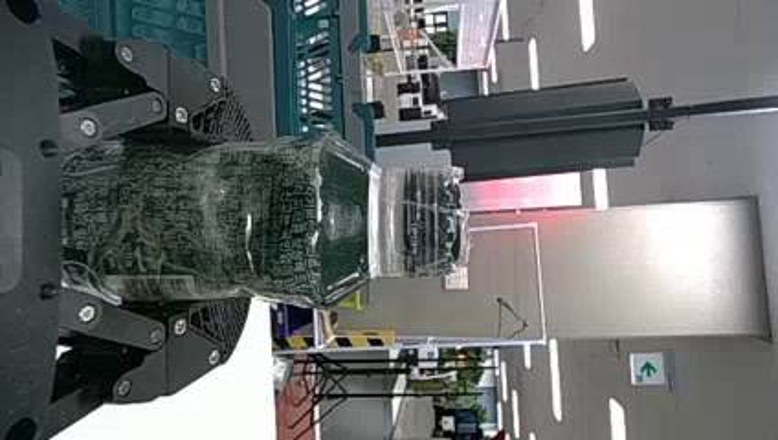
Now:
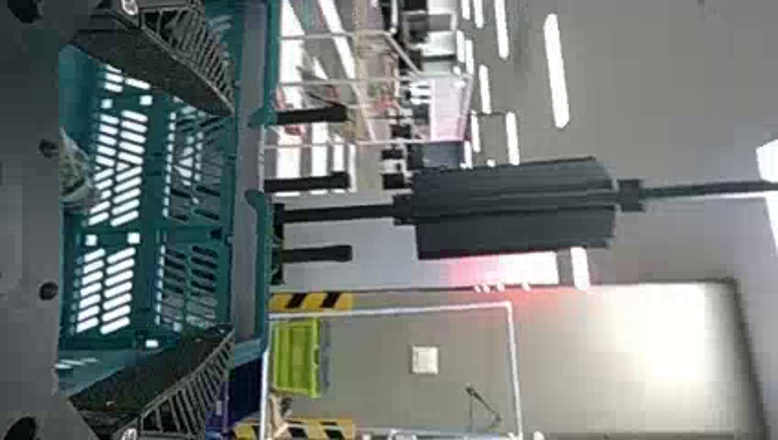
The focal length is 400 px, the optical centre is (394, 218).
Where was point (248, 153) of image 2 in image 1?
[351, 73]
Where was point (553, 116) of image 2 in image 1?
[577, 38]
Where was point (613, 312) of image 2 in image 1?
[631, 229]
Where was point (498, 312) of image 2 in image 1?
[525, 232]
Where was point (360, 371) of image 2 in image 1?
[397, 288]
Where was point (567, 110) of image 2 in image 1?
[593, 32]
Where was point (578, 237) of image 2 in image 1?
[608, 156]
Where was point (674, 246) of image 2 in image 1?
[697, 167]
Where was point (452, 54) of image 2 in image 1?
out of view
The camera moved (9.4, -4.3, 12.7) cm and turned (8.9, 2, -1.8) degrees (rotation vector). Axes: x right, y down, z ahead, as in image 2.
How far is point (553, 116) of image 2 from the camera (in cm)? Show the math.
Same point in image 1: (577, 38)
Lens distortion: small
Without the rotation = (577, 38) rotated by (-8.9, -2, 1.8) degrees = (555, 115)
Disparity in x = 555 − 553 = 2 px, too small to triangulate
Estimated depth ≈ 448.6 cm
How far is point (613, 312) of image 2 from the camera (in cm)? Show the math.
Same point in image 1: (631, 229)
Lens distortion: small
Without the rotation = (631, 229) rotated by (-8.9, -2, 1.8) degrees = (615, 298)
Disparity in y = 298 − 312 = -14 px
Pixels from centre = 298 − 218 = 80 px
Depth = (focal length × move down − pixels from centre × move ahead) ÷ disparity = (400 × (-4.3) − 80 × 12.7) ÷ (-14) = (-1720 − 1016) ÷ (-14) = -2736 ÷ (-14) = 195.4 cm
